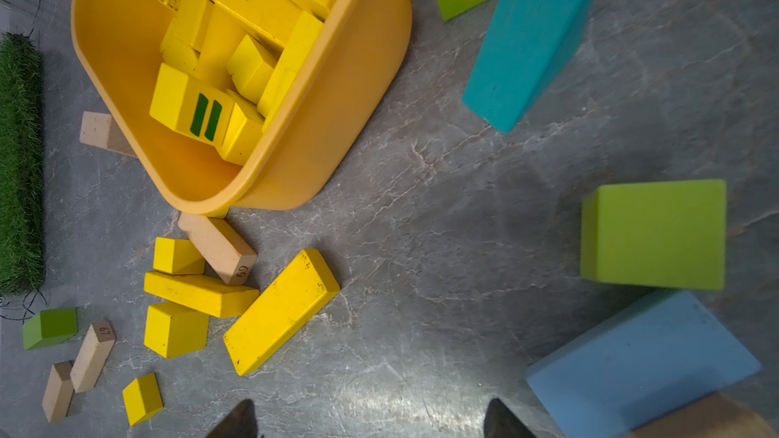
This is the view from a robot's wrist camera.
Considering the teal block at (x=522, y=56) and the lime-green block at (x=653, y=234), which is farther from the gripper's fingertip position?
teal block
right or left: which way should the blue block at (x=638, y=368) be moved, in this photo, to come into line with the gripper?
left
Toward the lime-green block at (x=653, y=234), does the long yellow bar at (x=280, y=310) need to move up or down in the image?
up
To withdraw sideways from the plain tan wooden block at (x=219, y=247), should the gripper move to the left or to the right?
right
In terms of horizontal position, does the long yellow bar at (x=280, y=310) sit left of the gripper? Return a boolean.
true
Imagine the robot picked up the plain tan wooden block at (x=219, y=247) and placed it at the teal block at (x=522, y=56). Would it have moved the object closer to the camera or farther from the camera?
closer
